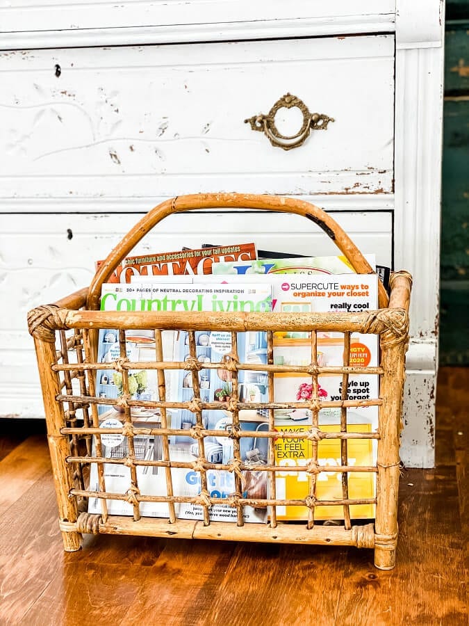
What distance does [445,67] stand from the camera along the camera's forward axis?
1392 millimetres

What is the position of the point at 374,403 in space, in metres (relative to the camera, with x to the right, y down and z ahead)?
(0.14, 0.09, 0.73)

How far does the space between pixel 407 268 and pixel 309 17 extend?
0.37 m

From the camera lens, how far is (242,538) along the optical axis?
78cm

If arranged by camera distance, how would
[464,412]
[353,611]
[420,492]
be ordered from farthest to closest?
[464,412] > [420,492] > [353,611]

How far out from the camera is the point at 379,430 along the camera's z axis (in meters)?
0.74

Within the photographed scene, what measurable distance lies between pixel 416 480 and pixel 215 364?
0.44m

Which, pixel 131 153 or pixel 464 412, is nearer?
pixel 131 153

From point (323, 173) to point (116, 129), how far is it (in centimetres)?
31

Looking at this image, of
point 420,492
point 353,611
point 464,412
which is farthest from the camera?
point 464,412

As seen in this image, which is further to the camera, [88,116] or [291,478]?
[88,116]

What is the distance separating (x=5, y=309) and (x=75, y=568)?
1.52 ft

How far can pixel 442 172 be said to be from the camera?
143cm

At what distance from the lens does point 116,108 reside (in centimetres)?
102

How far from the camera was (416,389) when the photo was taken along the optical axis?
1032mm

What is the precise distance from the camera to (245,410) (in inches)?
31.4

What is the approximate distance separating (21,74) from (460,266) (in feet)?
3.10

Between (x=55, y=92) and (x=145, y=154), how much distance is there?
160 millimetres

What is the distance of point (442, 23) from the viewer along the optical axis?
3.04 ft

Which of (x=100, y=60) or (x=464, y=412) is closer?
(x=100, y=60)

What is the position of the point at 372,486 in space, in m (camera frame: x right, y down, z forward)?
(0.16, 0.20, 0.80)

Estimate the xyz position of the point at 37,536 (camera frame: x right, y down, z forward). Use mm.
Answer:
(-247, 281, 884)

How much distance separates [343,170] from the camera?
98 centimetres
